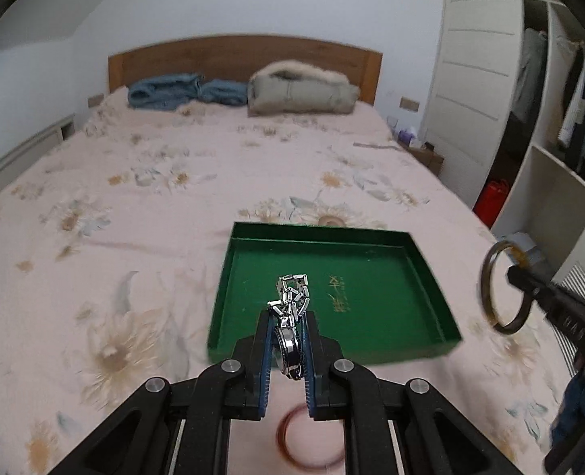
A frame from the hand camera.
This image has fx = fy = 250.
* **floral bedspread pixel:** (120, 220)
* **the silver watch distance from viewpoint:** 10.1 centimetres
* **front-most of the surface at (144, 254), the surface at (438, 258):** the surface at (144, 254)
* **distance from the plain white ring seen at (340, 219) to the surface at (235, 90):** not found
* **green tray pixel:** (434, 300)
